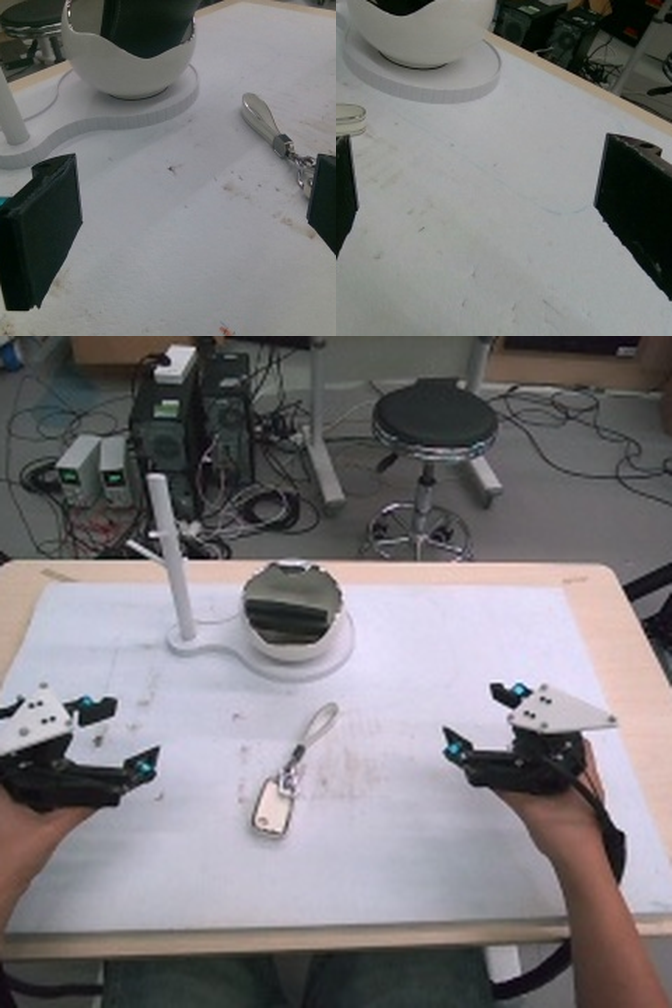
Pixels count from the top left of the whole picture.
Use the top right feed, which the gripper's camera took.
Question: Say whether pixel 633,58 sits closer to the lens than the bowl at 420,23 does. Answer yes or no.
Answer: No.

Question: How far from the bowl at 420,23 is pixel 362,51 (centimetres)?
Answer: Approximately 8.7 centimetres.

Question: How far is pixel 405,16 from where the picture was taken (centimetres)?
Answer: Approximately 25.7 centimetres.

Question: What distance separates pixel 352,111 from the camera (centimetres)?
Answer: Approximately 23.8 centimetres.

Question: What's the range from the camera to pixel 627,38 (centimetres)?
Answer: Approximately 263.4 centimetres.

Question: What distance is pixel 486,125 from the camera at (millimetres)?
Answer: Approximately 305 millimetres.

